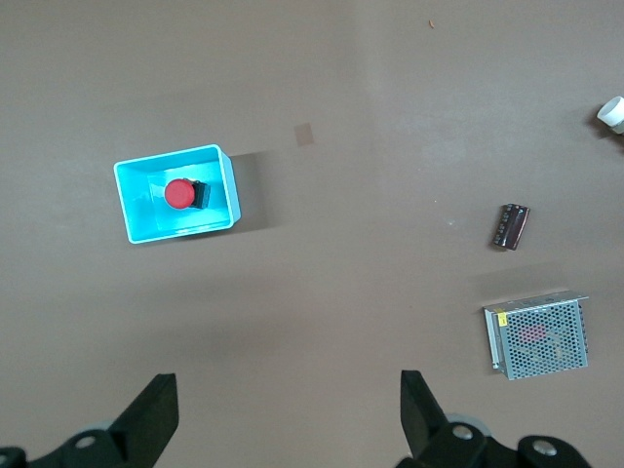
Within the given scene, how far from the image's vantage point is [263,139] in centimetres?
54.7

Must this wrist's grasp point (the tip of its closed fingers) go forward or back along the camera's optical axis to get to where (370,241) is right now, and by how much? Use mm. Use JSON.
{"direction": "forward", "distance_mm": 390}

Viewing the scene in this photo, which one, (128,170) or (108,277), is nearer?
(128,170)

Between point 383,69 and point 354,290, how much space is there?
12.52 inches

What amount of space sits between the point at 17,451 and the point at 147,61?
1.862 ft

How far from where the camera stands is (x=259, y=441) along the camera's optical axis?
0.596 metres

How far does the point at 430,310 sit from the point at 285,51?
0.430 meters

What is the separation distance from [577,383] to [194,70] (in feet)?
2.394

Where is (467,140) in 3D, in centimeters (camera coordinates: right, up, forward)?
(21.6, 13.8, 53.2)

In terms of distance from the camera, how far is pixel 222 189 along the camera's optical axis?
1.822 feet

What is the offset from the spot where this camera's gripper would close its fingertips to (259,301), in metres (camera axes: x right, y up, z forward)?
(-0.073, -0.034, 0.408)

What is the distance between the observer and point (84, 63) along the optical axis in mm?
549

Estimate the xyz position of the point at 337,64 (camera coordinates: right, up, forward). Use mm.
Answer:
(32, 245, 531)

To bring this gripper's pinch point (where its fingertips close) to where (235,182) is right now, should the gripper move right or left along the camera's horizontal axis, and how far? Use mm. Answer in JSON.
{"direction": "left", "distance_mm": 106}

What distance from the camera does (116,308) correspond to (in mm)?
585

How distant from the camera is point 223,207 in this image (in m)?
0.558

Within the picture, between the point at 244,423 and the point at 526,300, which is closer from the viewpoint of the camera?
the point at 526,300

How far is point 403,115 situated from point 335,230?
0.620 ft

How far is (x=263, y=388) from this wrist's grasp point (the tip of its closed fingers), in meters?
0.461

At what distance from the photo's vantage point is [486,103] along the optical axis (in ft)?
1.726

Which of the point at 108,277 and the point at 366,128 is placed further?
the point at 108,277

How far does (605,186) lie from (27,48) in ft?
2.814

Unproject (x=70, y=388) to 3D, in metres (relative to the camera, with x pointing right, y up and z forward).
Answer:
(-0.393, -0.242, 0.603)

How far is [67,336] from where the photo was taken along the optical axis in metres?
0.594

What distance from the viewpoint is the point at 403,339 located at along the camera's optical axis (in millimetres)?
567
